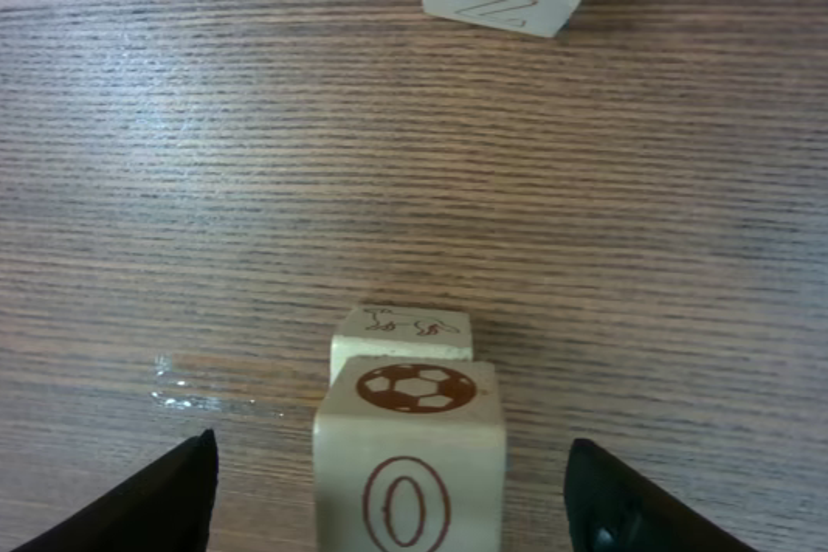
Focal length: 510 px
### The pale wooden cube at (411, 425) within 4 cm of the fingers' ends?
yes

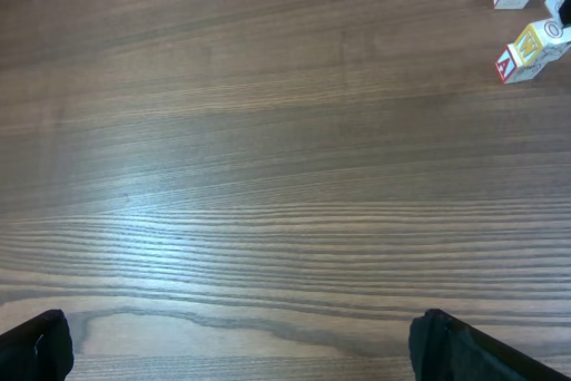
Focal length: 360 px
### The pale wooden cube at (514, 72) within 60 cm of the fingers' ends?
yes

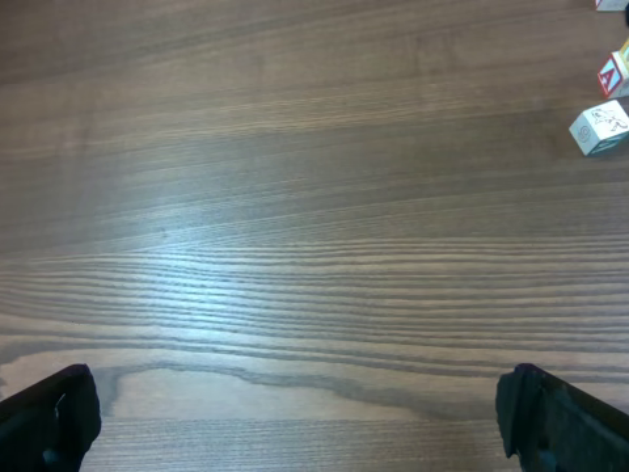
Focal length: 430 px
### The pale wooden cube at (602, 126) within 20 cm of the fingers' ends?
no

